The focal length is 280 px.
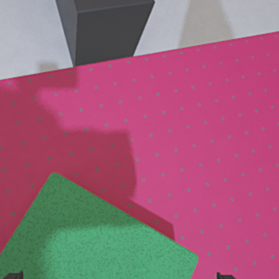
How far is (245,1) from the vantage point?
1526 millimetres

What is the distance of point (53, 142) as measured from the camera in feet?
0.69

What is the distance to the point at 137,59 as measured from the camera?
0.819 ft

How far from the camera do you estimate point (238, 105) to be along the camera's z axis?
26.2cm

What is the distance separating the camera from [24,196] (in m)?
0.20

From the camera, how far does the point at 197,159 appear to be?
238mm

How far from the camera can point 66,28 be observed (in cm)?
113.4

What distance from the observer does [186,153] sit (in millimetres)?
237

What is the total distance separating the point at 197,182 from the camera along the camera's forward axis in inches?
9.15
